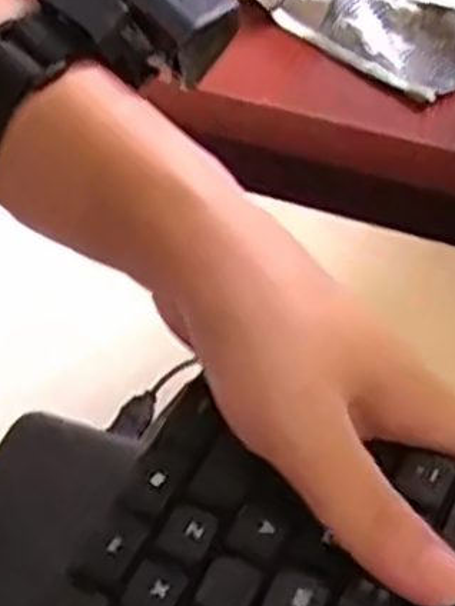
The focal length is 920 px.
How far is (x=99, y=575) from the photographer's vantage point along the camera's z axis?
278 mm

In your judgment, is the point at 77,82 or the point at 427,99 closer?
the point at 77,82

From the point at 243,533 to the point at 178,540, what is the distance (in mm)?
20

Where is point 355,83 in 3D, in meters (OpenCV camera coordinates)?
(0.070, -0.121, 0.495)

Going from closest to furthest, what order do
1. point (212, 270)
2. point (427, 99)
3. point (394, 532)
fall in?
point (394, 532), point (212, 270), point (427, 99)

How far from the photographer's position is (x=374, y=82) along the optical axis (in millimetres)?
486

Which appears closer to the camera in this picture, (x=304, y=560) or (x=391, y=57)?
(x=304, y=560)

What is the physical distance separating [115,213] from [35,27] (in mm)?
68

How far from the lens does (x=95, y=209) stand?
294mm

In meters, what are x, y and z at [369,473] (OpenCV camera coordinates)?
(0.038, 0.045, 0.248)

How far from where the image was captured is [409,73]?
483 mm

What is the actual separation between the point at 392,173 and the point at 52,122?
244 millimetres

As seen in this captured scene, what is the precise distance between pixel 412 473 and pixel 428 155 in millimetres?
232

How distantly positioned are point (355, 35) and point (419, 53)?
37 mm

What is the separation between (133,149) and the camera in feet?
0.912

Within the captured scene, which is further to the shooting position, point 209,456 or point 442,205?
point 442,205

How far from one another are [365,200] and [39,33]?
0.260 m

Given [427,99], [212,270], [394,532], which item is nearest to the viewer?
[394,532]

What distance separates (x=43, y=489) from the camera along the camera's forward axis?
321mm

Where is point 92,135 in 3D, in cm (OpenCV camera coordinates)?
(-4.1, -5.2, 28.2)

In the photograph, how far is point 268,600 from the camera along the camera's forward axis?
10.22 inches

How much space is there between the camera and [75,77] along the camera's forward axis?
288 mm

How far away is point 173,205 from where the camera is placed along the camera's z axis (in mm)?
273
